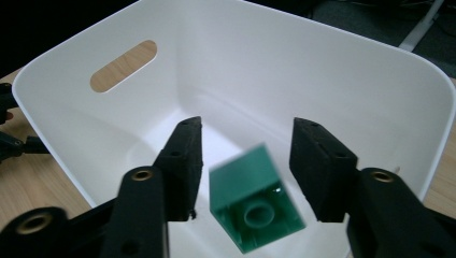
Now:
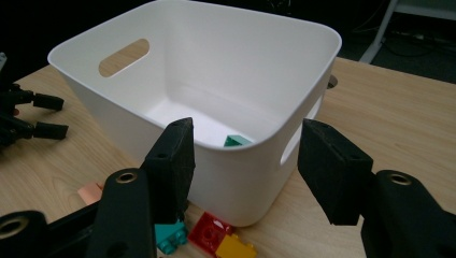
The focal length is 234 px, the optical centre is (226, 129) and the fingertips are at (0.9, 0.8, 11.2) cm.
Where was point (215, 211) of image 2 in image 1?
out of view
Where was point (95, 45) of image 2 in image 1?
[83, 55]
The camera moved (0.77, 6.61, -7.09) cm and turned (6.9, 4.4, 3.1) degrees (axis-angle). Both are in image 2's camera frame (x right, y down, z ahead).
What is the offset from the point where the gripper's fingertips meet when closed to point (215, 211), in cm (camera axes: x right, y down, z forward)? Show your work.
In image 1: out of view, so can't triangulate
Estimated depth ≈ 21.8 cm
Right of the camera = (x - centre x) · depth / focal length = (215 - 226) · 21.8 / 234 = -1.0 cm
Down from the camera = (y - centre y) · depth / focal length = (211 - 129) · 21.8 / 234 = 7.6 cm
From the fingertips = (right, down, depth) - fingertips = (-1.0, 7.6, 21.8) - (0.9, 0.8, 11.2) = (-1.9, 6.8, 10.6) cm
Would the fingertips close on that exact spot? no
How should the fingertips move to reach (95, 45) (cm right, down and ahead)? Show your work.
In image 1: (83, 55)
Lens distortion: small
Without the rotation = (83, 55) rotated by (-6.9, -4.4, -3.1) degrees = (59, 90)
Parallax in y = 90 - 45 = 45 px
Pixels from centre = 90 - 129 = -39 px
Depth = (focal length · move down - pixels from centre · move ahead) / parallax = (234 · 6.61 - (-39) · (-7.09)) / 45 = (1546.74 - 276.51) / 45 = 1270.23 / 45 = 28.2 cm
Right of the camera ≈ -16.0 cm
Down from the camera ≈ -10.2 cm
From the fingertips = (right, down, depth) - fingertips = (-16.0, -10.2, 28.2) - (0.9, 0.8, 11.2) = (-16.9, -11.0, 17.0) cm
Would the fingertips close on that exact spot? no
